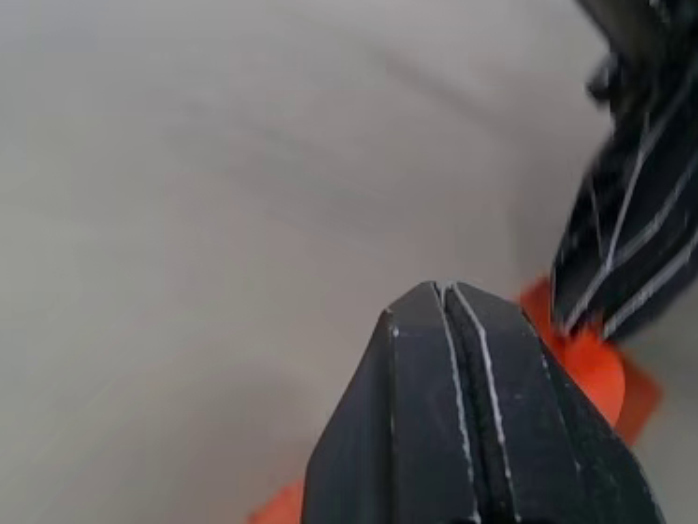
Of the spot at (x=592, y=15) and the spot at (x=515, y=438), the one in front from the camera's view is the spot at (x=515, y=438).
Of the two, the spot at (x=594, y=261) and the spot at (x=586, y=427), the farther is the spot at (x=594, y=261).
From where the picture was taken, the spot at (x=596, y=431) is about 6.5 centimetres away.
